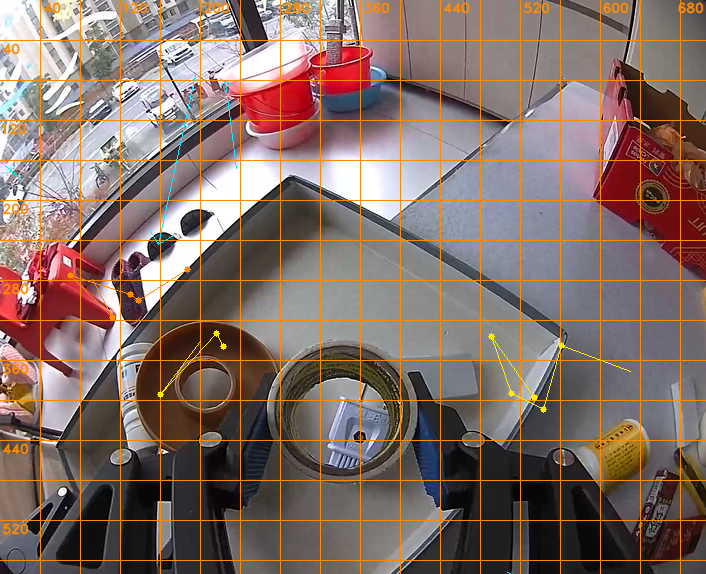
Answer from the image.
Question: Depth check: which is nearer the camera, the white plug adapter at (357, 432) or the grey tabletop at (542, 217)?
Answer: white plug adapter

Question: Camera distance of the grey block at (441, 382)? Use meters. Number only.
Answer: 0.150

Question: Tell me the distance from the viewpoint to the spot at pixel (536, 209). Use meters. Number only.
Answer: 0.213

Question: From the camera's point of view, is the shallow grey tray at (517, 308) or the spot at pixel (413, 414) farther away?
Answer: shallow grey tray at (517, 308)

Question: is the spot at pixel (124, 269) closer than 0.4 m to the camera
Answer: No.

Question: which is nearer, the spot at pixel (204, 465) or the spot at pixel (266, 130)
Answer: spot at pixel (204, 465)

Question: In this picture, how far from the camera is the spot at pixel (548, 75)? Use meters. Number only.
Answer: 0.711

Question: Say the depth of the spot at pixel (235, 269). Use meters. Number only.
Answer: 0.215

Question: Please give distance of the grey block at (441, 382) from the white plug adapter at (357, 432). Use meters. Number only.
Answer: 0.049

